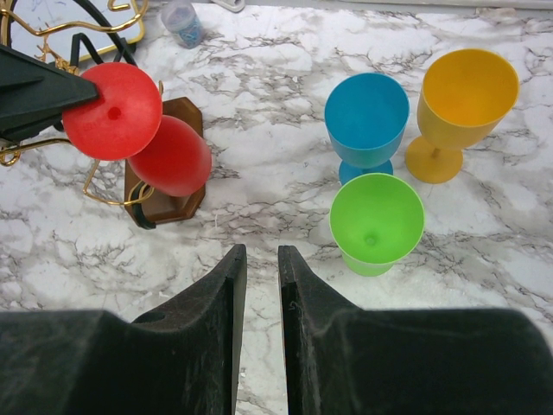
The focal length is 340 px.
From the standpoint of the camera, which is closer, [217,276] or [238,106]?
[217,276]

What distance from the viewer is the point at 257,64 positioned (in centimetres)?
57.6

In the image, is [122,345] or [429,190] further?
[429,190]

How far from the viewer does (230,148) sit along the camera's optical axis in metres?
0.543

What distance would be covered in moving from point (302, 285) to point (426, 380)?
0.216 feet

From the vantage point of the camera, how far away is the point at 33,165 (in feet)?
2.049

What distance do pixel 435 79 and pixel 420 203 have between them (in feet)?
0.444

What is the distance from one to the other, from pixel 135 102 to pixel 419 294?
1.257ft

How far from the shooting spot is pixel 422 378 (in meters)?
0.031

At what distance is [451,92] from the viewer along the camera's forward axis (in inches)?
13.94

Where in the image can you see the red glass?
(177, 156)

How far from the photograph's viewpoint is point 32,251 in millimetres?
574

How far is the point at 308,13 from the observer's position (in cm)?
58.3

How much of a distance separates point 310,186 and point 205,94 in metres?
0.252

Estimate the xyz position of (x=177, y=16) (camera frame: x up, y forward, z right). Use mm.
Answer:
(330, 580, -173)

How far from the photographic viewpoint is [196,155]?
0.352 m

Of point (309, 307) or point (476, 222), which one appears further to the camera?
point (476, 222)

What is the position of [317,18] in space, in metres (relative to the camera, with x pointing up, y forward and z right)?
(0.324, 0.575, 0.067)
